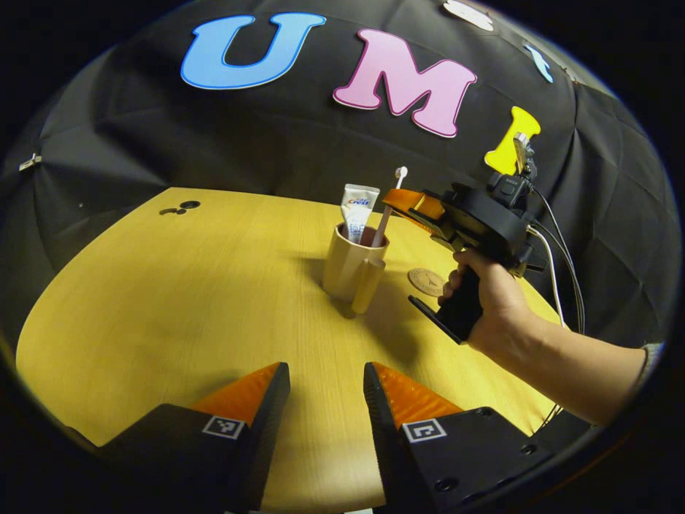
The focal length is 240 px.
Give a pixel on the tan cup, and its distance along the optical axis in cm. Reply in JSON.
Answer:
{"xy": [347, 266], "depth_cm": 29.8}

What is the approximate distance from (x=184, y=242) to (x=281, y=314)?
236 mm

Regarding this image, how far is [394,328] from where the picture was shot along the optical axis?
0.302 meters

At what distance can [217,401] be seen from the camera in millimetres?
82

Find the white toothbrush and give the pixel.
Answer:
[388, 211]

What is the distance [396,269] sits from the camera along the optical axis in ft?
1.441

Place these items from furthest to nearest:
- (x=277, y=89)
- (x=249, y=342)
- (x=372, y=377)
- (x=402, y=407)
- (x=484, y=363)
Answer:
(x=277, y=89) → (x=484, y=363) → (x=249, y=342) → (x=372, y=377) → (x=402, y=407)

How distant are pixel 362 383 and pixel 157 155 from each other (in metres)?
0.708

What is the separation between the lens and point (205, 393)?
153 mm

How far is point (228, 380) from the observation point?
0.176 metres

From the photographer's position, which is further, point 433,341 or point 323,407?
point 433,341

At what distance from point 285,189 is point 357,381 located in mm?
545

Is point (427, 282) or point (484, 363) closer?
point (484, 363)

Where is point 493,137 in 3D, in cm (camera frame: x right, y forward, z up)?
(46.5, 51.1, 41.4)

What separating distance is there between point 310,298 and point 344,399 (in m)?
0.163

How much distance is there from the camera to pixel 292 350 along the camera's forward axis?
0.766 feet

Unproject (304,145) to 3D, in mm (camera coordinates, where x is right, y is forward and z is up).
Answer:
(-89, 504, 308)

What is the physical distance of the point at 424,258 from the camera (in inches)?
20.21

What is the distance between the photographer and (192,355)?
184 mm

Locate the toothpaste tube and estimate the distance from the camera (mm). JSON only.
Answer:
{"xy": [357, 211], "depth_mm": 301}
